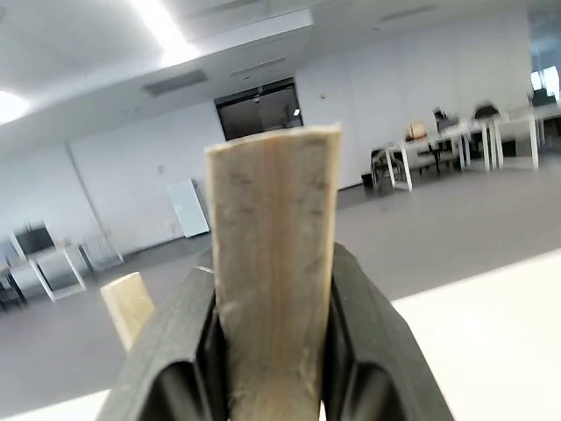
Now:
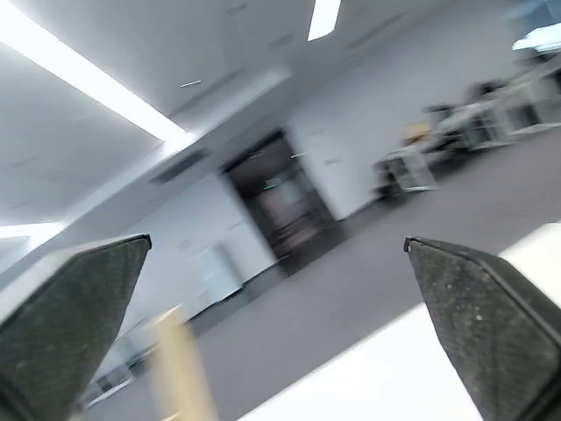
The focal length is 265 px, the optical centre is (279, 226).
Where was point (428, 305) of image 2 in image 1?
on the gripper
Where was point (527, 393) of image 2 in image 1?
on the gripper
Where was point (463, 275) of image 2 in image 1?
on the gripper
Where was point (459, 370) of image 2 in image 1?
on the gripper
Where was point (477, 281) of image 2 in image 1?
on the gripper
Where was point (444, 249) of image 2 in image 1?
on the gripper
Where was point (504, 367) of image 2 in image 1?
on the gripper
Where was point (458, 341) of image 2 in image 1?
on the gripper
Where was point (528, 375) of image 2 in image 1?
on the gripper
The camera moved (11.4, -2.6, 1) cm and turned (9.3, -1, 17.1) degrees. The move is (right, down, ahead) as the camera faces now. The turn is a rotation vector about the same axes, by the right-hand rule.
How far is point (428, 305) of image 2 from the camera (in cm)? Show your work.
Match in image 1: it moves with the camera, so can't triangulate
Estimated depth ≈ 8.8 cm
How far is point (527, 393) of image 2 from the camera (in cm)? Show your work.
Match in image 1: it moves with the camera, so can't triangulate
Estimated depth ≈ 5.7 cm
